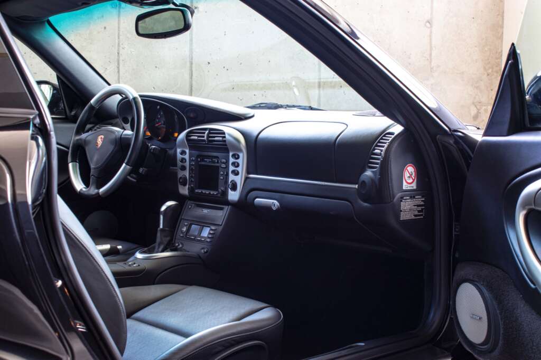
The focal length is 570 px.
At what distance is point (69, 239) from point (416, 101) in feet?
3.40

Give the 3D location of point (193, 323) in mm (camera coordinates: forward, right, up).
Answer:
(1546, -209, -392)

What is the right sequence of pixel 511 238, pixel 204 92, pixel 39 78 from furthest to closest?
pixel 204 92, pixel 39 78, pixel 511 238

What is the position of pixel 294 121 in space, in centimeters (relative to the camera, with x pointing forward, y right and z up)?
(218, 9, 22)

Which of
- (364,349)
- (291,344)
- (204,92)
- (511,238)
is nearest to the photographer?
(511,238)

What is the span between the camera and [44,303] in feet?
2.49

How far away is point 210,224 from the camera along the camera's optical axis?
7.97 ft

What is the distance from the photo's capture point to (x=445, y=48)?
794 centimetres

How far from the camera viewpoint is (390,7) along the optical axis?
7.78m

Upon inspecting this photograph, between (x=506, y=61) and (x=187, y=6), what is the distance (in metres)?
1.20

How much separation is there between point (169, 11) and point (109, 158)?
0.70 m

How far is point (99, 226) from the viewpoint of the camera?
2.79 meters

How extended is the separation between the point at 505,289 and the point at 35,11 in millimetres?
1988

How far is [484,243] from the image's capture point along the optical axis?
56.9 inches

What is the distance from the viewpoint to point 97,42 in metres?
6.54

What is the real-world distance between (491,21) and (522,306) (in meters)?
7.46

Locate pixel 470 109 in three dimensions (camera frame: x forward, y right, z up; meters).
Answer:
(8.10, 2.86, 1.01)

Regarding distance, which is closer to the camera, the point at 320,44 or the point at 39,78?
the point at 320,44

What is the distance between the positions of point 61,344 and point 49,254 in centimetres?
12

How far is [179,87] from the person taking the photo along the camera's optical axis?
7684mm

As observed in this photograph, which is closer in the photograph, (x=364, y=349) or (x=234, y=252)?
(x=364, y=349)

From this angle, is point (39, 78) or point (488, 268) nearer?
point (488, 268)

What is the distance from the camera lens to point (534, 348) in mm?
1303
